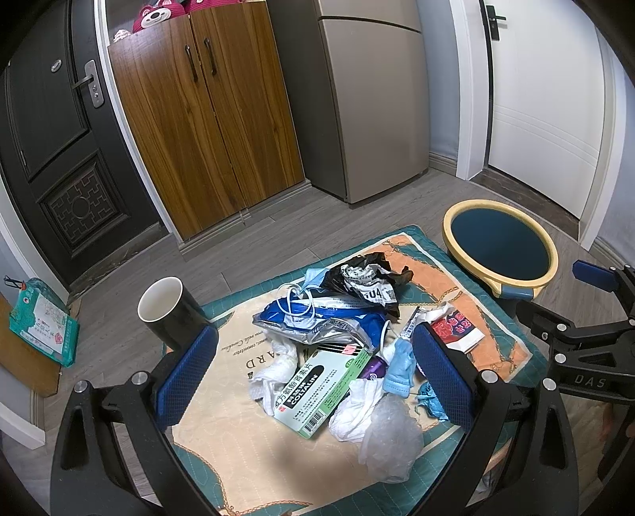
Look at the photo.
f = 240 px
Prompt: Find the depth of the patterned cushion at pixel 222,449. I need it in meters.
Response: 0.222 metres

Prompt: Work out how far the fridge at pixel 373,99 is from the wooden cabinet at pixel 203,115. I need it in meters.
Response: 0.612 metres

Prompt: Tell me the distance from the camera to the yellow-rimmed blue bin at pixel 500,248. I need it in meters.
Response: 0.468 metres

Prompt: From where this photo was taken, how far away is the blue foil bag at pixel 318,318? I need it in meters.
Response: 0.297 metres

